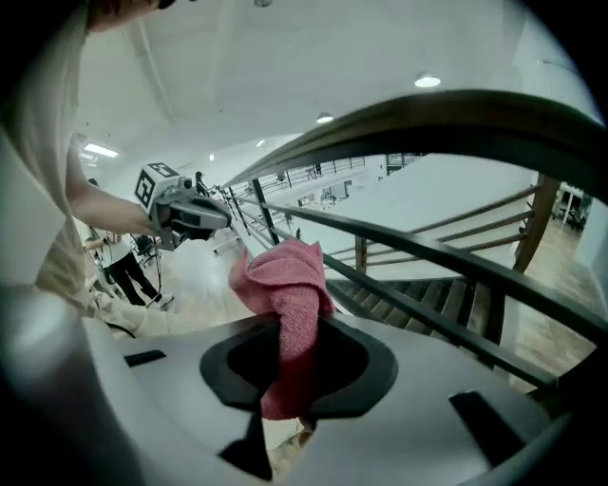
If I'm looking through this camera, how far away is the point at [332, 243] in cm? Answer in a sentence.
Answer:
I'd estimate 321 cm.
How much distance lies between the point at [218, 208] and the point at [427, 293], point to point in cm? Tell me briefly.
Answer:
Roughly 199 cm.
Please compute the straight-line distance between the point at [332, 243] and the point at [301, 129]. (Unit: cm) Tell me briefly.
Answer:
About 482 cm, straight-line.
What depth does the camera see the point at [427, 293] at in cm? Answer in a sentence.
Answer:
I'd estimate 126 cm.
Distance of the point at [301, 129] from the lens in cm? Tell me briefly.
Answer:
488 cm from the camera.
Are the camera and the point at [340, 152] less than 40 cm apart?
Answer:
Yes.
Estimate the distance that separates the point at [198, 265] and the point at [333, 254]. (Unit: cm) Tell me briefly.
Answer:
Roughly 278 cm.
